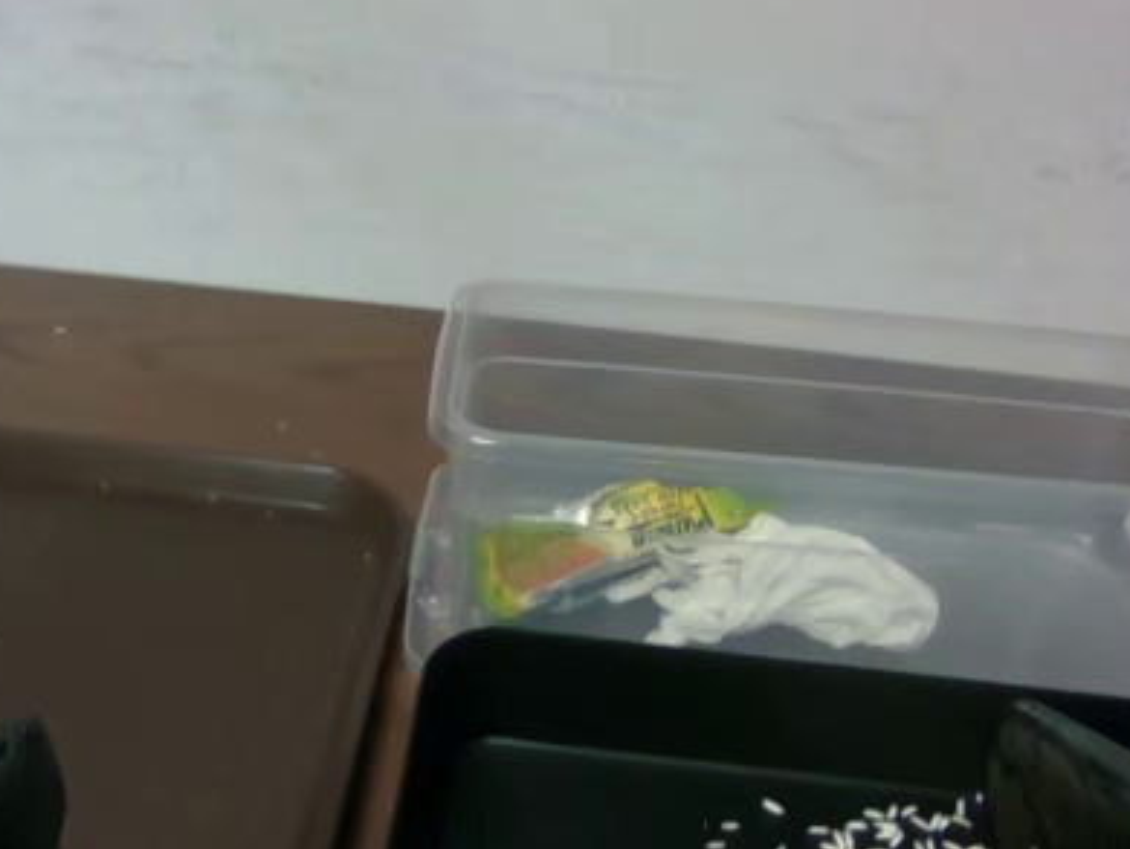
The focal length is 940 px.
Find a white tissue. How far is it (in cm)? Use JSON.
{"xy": [798, 578], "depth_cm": 33.3}
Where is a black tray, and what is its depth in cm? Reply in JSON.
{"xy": [592, 743], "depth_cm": 31.2}
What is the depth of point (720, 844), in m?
0.28
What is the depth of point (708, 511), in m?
0.31
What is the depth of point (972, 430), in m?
0.41
